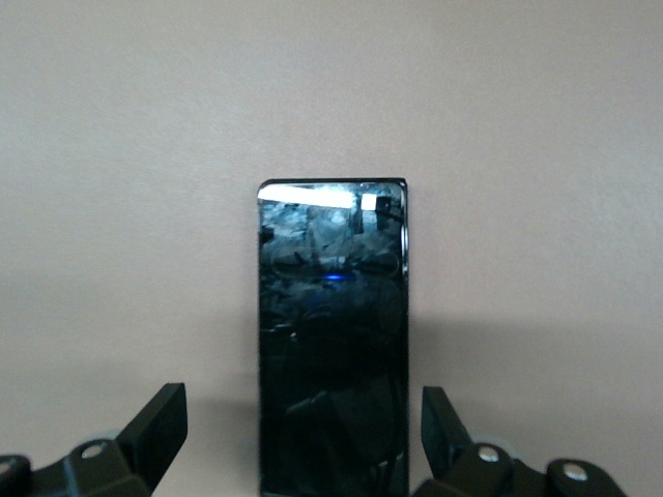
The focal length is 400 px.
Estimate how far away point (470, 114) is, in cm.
20.3
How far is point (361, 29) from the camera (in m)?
0.20
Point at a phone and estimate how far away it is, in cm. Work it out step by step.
Pixel: (332, 342)
Edge pixels: (258, 338), (407, 337)
Apparent size = √((407 − 258)² + (338 − 337)²) = 149 px
Actual size ≈ 7.2 cm
Distance = focal length × actual size ÷ apparent size = 400 × 7.2 ÷ 149 = 19.3 cm
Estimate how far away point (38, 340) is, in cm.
20.5
